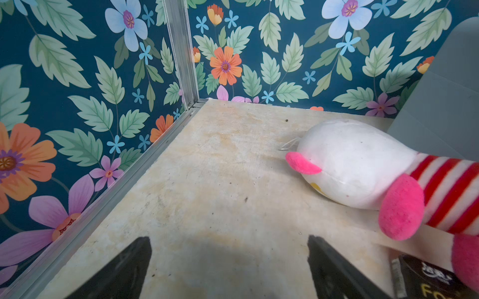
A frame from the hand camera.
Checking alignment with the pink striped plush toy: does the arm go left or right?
Right.

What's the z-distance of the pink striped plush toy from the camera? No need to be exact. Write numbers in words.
Sixteen centimetres.

